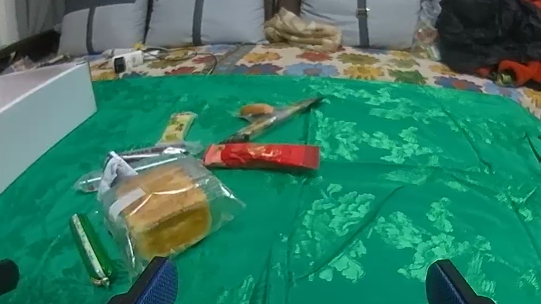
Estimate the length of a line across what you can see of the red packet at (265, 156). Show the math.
Actual size ≈ 13.7 cm
Edges: (203, 154), (319, 158)
Size in pixels = √((319 - 203)² + (158 - 154)²) = 116 px
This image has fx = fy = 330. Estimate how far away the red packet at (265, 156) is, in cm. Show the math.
Depth = focal length · actual size / size in pixels = 330 · 13.7 / 116 = 39.0 cm
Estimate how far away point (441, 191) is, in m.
0.348
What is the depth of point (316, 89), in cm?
62.5
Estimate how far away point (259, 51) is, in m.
1.211
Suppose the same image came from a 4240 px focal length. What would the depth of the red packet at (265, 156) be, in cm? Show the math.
Depth = focal length · actual size / size in pixels = 4240 · 13.7 / 116 = 500.8 cm
